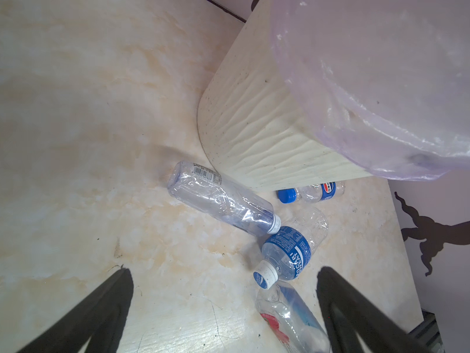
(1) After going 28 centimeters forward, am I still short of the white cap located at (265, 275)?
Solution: nope
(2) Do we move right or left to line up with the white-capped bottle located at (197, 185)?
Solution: left
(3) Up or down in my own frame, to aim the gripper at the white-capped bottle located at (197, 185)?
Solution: down
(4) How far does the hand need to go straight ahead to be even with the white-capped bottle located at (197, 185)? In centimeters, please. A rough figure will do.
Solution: 15 centimeters
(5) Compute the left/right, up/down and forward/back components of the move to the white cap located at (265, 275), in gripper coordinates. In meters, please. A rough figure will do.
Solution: right by 0.06 meters, down by 0.16 meters and forward by 0.12 meters
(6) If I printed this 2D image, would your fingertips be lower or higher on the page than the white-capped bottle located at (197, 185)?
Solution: lower
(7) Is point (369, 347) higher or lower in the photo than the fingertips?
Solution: lower
